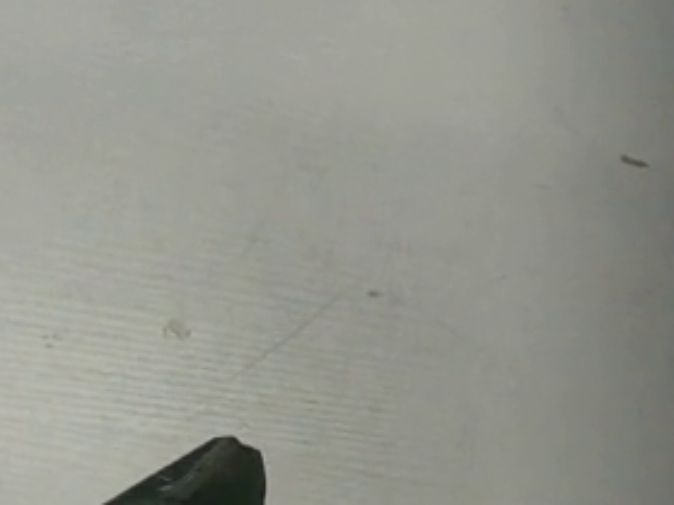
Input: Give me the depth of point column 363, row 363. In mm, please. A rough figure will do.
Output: 384 mm.
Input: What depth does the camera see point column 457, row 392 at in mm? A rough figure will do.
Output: 386 mm.
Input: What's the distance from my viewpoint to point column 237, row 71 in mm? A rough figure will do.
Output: 407 mm.
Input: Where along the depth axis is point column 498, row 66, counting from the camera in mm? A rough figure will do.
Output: 424 mm.
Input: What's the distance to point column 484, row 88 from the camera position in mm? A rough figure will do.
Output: 420 mm.
